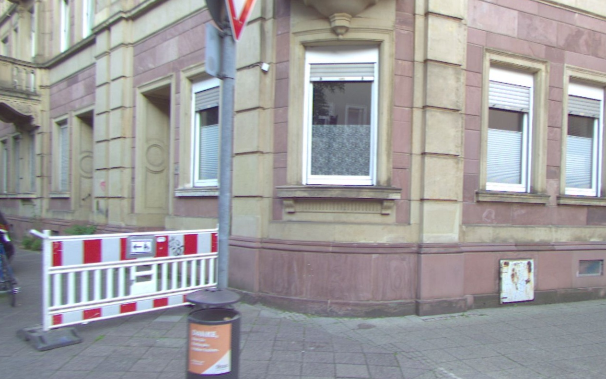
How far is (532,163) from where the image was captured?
294 inches

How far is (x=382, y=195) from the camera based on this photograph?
617 centimetres

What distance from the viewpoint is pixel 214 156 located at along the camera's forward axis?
833 centimetres

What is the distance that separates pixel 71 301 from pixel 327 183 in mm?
3880

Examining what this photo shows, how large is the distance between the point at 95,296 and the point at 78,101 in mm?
7058

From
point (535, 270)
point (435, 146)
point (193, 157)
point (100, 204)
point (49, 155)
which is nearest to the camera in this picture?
point (435, 146)

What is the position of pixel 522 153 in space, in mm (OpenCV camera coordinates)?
(3534, -558, 7561)

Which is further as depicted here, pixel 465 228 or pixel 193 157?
pixel 193 157

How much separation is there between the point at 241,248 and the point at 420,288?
8.46 ft

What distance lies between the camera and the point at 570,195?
7440mm

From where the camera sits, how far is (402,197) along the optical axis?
252 inches

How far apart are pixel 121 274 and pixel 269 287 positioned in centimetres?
360

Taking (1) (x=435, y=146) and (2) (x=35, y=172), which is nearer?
(1) (x=435, y=146)

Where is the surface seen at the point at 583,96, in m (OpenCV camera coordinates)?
(4.68, -1.50, 7.87)

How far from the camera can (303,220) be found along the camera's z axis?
6400 mm

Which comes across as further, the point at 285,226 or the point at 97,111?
the point at 97,111

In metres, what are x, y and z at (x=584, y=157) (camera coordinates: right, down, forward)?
(4.87, -0.53, 8.09)

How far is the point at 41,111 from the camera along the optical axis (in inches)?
552

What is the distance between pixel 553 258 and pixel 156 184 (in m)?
7.60

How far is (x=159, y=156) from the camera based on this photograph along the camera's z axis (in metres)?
10.1

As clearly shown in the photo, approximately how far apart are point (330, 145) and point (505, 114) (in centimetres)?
361

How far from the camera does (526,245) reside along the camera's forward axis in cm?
706

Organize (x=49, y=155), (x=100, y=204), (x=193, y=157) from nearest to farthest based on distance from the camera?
(x=193, y=157) < (x=100, y=204) < (x=49, y=155)
